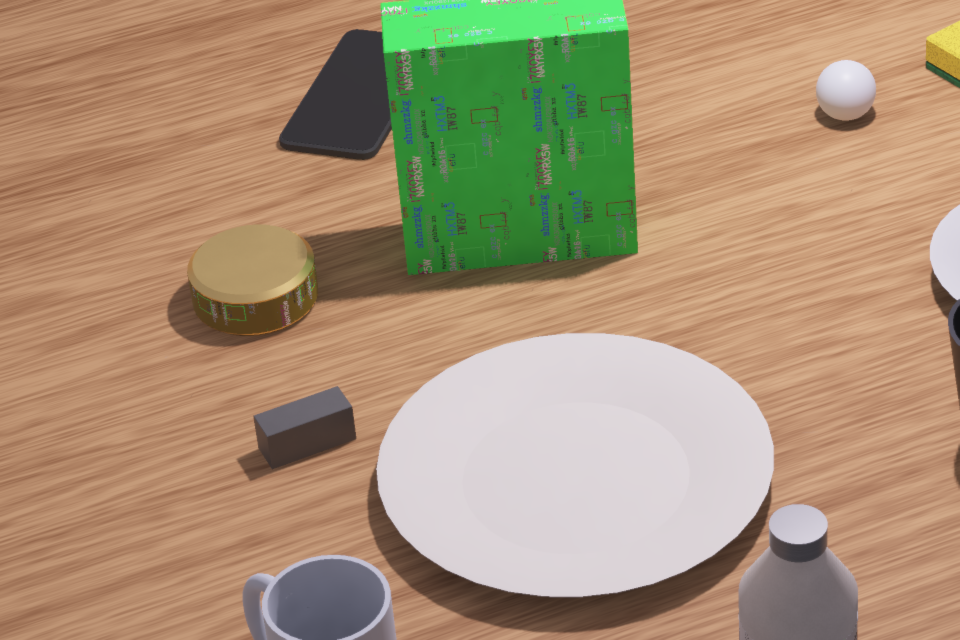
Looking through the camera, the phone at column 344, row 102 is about 2.02 meters away.
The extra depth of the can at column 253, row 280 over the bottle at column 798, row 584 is 0.40 meters.
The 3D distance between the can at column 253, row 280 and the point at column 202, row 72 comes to 0.32 meters.
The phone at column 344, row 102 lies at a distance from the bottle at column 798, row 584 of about 0.72 meters.
